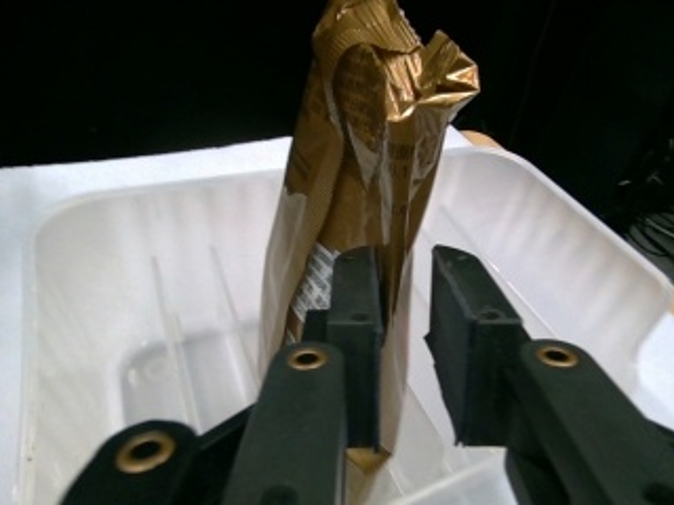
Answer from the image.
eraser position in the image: No eraser in view
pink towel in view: No
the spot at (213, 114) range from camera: 121 cm
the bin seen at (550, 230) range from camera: 24 cm
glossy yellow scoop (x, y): Glossy yellow scoop not found
